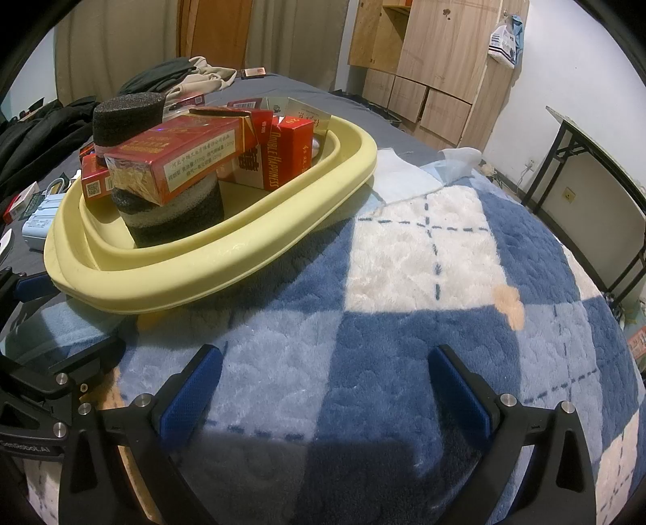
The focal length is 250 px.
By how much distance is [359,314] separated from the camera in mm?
130

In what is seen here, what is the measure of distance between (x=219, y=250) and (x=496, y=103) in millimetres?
1995

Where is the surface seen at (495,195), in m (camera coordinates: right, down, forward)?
(0.187, -0.083, 0.218)

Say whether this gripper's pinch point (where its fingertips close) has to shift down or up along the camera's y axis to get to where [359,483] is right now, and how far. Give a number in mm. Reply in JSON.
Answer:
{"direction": "down", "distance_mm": 52}

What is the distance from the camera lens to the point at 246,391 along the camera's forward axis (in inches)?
3.98

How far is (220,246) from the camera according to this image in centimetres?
10.0

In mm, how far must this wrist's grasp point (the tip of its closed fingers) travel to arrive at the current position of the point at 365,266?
50

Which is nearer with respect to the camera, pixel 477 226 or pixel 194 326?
pixel 194 326

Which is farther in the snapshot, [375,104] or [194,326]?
[375,104]

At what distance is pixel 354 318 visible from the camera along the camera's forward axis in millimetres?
128

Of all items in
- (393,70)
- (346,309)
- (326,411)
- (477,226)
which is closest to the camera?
(326,411)

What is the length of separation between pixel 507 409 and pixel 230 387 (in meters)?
0.12

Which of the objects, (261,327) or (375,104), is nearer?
(261,327)

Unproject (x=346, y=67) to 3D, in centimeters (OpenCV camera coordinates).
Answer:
(18.7, -166.0, 153.6)

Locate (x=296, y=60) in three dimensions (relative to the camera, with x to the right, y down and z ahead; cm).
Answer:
(-18.4, -146.4, 127.7)

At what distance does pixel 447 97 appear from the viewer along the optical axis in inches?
47.32

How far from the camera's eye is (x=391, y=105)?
62.66 inches

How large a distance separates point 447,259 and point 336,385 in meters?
0.11

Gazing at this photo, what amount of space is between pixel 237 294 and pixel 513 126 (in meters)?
2.05

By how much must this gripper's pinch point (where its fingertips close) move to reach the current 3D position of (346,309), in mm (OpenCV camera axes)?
(11, -17, 2)

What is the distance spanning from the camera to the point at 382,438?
0.302 ft

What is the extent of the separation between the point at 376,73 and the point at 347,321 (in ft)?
7.12

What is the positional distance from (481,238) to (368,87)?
212.2cm

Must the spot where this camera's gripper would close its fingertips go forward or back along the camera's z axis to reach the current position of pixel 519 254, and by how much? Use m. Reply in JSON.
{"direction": "forward", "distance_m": 0.039}

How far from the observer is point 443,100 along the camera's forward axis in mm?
1239

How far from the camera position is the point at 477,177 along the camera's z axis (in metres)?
0.24

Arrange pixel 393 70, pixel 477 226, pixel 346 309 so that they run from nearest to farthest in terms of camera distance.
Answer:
pixel 346 309 → pixel 477 226 → pixel 393 70
